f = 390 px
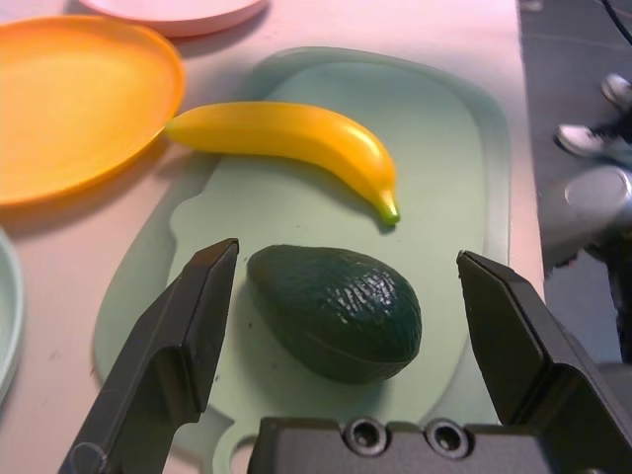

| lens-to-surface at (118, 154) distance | 0.270m |
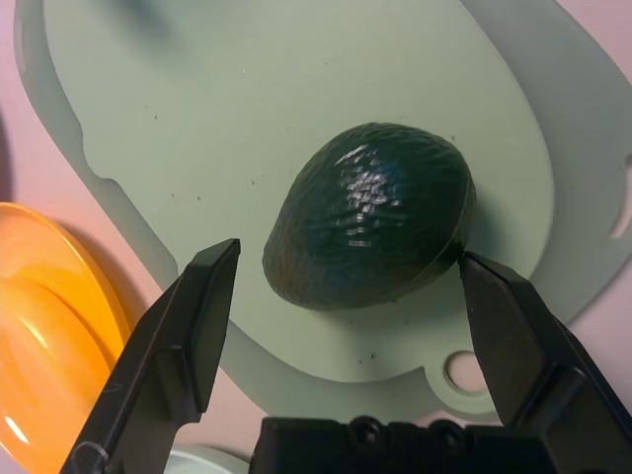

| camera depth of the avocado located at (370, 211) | 0.120m |
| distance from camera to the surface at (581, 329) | 0.151m |
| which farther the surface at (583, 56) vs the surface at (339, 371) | the surface at (339, 371) |
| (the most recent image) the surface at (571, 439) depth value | 0.076m |
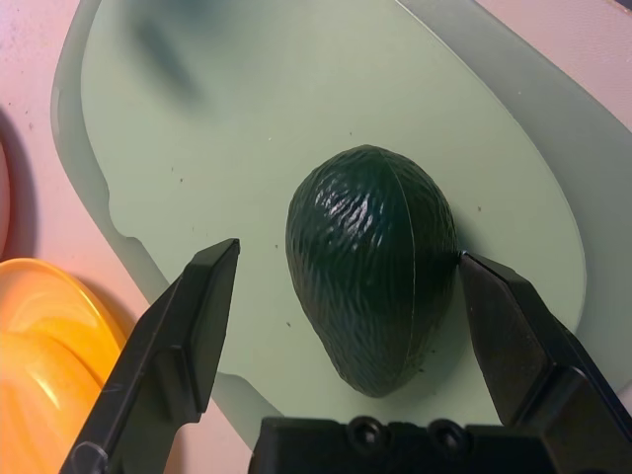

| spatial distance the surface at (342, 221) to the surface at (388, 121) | 0.081m |
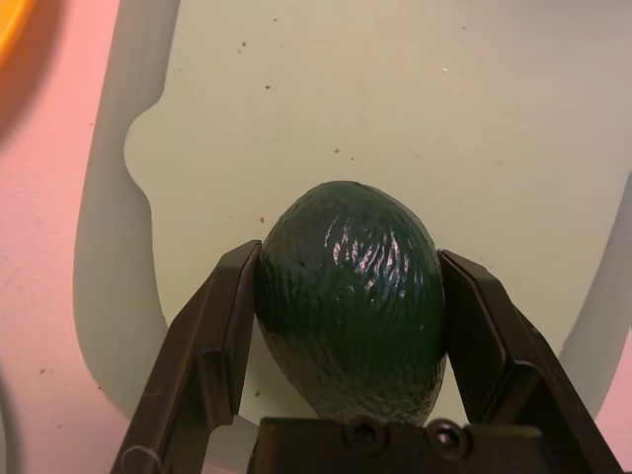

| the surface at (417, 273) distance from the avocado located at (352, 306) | 0.019m |
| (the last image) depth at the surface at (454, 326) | 0.109m |
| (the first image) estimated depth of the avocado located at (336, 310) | 0.163m |
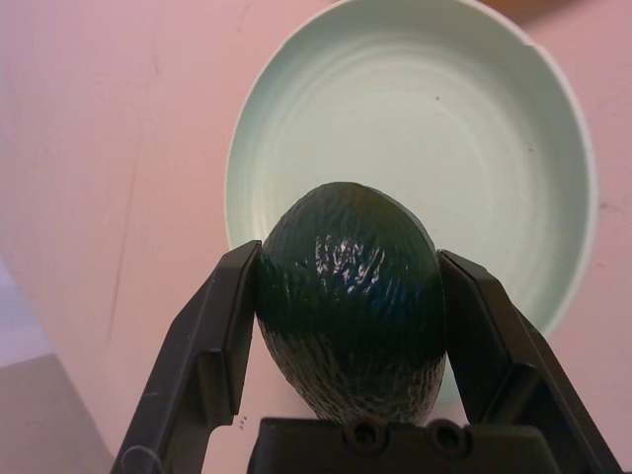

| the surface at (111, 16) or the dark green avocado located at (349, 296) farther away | the surface at (111, 16) |
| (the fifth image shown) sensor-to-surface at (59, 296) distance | 0.529m |
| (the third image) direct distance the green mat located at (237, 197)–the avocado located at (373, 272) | 0.123m |
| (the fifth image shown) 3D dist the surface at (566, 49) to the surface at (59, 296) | 0.604m |
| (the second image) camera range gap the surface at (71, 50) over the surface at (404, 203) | 0.126m |
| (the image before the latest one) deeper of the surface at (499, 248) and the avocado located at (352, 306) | the surface at (499, 248) |
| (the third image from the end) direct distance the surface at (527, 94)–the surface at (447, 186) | 0.046m |
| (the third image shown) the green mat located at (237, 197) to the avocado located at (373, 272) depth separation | 0.102m |
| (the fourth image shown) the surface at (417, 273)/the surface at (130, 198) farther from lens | the surface at (130, 198) |
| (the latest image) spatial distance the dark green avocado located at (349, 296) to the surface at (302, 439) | 0.040m |
